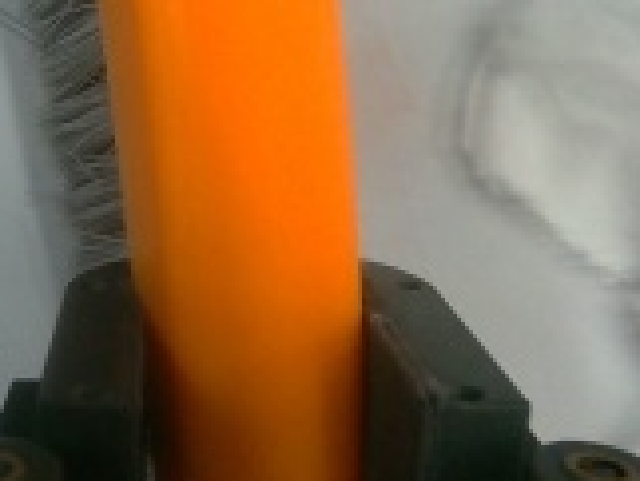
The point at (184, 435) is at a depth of 9.0 centimeters.
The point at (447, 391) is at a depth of 7.8 centimeters.
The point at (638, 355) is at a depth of 16.4 centimeters.
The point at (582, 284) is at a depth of 16.5 centimeters.
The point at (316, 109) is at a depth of 8.7 centimeters.
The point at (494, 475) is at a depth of 7.8 centimeters.
